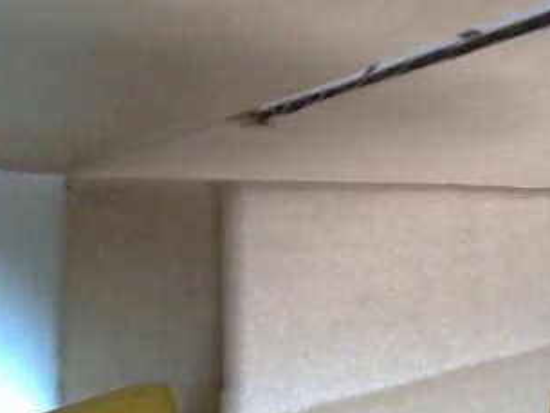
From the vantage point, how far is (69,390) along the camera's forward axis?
0.421ft

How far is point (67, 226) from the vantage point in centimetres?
13.0

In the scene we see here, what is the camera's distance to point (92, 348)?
12.5 centimetres

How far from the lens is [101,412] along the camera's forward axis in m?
0.086
